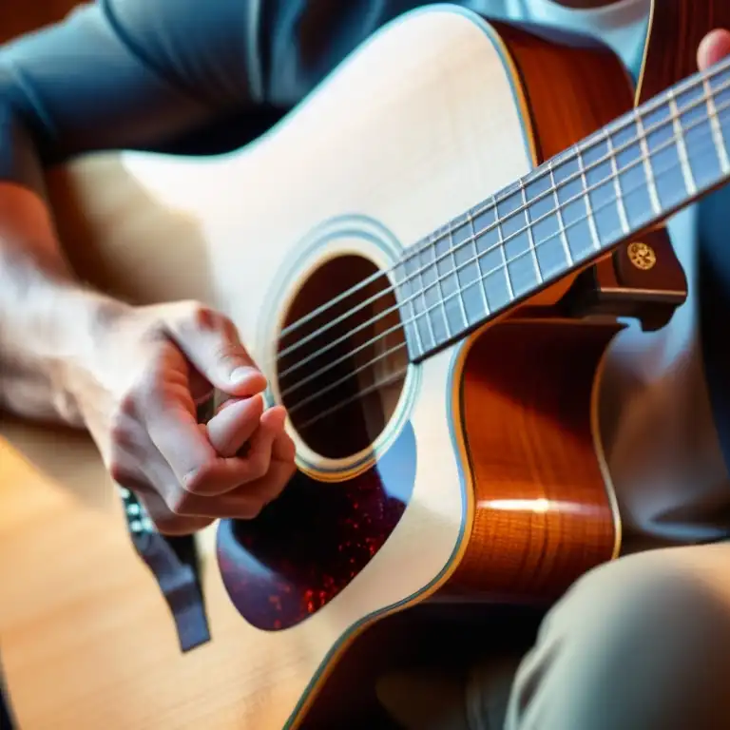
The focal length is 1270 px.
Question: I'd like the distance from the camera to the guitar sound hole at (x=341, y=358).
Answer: ~611 mm.

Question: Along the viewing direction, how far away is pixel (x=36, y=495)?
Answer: ~668 mm.

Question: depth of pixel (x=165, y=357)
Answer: ~592 mm.

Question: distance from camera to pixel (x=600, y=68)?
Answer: ~564 mm.

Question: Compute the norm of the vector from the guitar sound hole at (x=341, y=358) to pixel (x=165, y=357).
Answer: ~82 mm.

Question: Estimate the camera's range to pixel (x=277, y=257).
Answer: ~645 mm.

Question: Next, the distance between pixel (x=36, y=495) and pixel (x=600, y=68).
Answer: ~365 mm.

